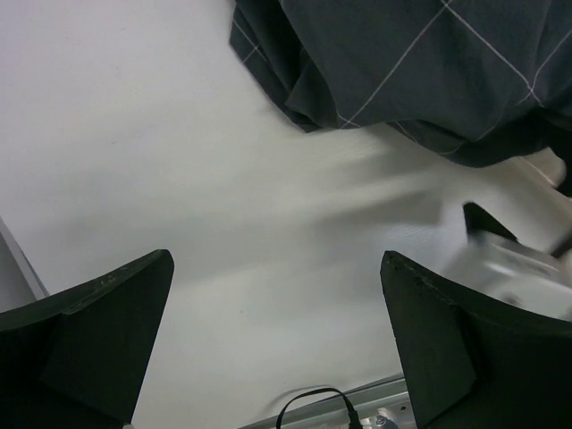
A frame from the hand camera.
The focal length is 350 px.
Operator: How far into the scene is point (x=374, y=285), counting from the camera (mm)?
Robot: 367
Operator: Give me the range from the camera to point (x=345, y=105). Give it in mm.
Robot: 239
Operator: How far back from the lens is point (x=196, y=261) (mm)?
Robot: 348
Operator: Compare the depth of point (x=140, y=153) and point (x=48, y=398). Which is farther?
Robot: point (x=140, y=153)
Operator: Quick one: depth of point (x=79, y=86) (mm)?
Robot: 297
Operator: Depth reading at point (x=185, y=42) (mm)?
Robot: 293
